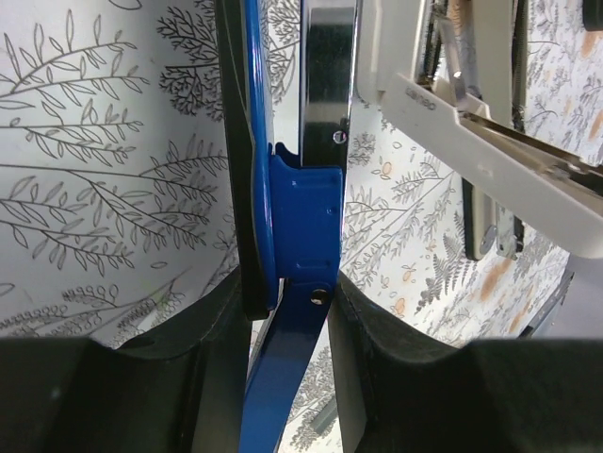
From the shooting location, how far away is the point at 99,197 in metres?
0.115

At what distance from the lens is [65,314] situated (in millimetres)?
120

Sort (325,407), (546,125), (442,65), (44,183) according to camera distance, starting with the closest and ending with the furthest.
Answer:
1. (44,183)
2. (442,65)
3. (325,407)
4. (546,125)

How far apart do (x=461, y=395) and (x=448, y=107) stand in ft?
0.402

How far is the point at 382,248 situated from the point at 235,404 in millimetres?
150

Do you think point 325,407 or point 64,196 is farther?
point 325,407

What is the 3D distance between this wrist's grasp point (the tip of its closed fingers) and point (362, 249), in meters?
0.083

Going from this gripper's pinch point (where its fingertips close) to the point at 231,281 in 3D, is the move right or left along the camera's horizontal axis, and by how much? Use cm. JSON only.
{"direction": "left", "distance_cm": 1.9}

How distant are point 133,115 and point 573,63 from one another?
0.417 meters

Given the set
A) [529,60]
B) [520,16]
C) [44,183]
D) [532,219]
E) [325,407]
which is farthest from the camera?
[529,60]

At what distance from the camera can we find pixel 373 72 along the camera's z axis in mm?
163

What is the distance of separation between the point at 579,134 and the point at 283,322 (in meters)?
0.508

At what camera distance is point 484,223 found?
12.09 inches

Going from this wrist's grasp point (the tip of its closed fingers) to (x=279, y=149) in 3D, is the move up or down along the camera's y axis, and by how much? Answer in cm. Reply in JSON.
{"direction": "up", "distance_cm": 4.1}

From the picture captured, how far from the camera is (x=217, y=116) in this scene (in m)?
0.131

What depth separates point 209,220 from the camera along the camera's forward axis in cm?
14.4

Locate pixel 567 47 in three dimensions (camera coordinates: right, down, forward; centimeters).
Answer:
(24.5, -16.3, 32.7)

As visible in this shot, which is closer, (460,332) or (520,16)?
(520,16)

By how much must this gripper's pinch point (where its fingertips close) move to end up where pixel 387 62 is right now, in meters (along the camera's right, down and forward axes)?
(0.041, -0.089, 0.007)

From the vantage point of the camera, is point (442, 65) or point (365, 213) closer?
point (442, 65)

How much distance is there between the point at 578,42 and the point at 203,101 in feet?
1.274

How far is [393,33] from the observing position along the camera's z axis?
0.151 meters

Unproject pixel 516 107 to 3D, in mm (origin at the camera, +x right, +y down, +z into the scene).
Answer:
(141, -77, 231)

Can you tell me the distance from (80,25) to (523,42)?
22.4 cm

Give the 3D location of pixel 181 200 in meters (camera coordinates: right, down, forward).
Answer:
(-0.041, -0.011, 0.133)

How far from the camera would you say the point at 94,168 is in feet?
0.363

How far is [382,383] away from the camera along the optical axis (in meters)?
0.065
